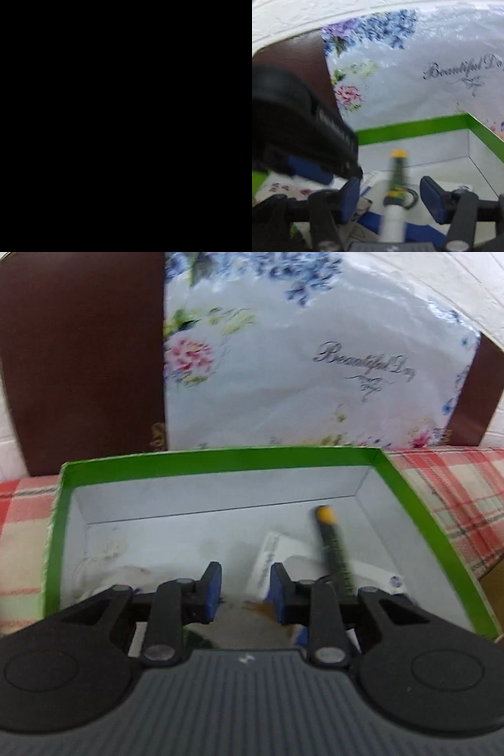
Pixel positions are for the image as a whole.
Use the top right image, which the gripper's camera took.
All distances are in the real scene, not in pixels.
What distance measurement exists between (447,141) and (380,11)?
259mm

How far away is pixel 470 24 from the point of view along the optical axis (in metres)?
0.339

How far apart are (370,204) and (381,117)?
0.216 metres

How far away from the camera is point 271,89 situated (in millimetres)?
80

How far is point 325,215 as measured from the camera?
75mm

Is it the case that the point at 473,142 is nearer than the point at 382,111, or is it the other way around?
the point at 473,142

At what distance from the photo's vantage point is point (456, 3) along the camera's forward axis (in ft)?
1.146

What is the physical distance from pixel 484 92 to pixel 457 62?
76 millimetres

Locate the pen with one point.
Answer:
(397,178)

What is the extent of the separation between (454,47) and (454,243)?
0.359 m

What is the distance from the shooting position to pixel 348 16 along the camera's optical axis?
0.365m

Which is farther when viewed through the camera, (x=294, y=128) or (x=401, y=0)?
(x=401, y=0)

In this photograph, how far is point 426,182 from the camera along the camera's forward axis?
123mm

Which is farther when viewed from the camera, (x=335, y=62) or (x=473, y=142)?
(x=335, y=62)

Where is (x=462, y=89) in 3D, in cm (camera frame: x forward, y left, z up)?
(36.7, -15.1, 6.6)

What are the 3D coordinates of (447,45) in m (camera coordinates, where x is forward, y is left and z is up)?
(0.350, -0.119, 0.141)

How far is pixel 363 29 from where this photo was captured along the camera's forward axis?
0.349 m

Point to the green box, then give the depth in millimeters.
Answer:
(416,127), 289 millimeters

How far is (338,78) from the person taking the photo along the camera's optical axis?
36.6 centimetres
